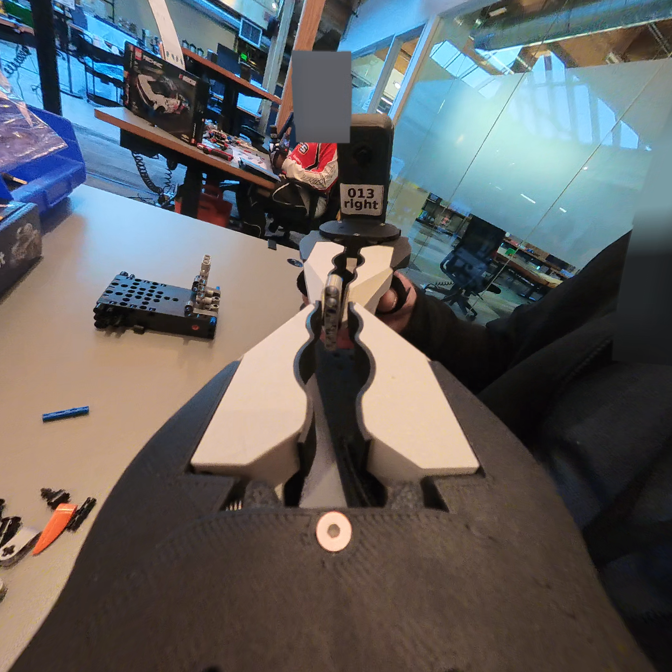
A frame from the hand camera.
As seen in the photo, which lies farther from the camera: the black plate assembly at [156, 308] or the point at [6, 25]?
The point at [6, 25] is further.
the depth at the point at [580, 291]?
Roughly 0.30 metres.
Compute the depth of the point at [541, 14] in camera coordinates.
Looks like 2.61 metres.
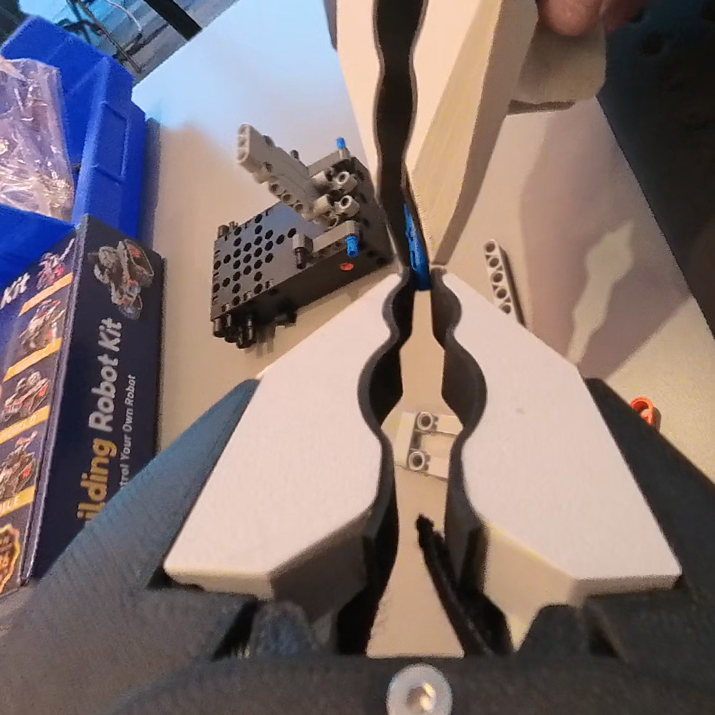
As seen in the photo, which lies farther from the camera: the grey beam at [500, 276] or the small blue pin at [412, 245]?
The grey beam is further.
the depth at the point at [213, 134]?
Roughly 0.43 metres.
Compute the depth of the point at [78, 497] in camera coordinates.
Looks like 0.28 metres.
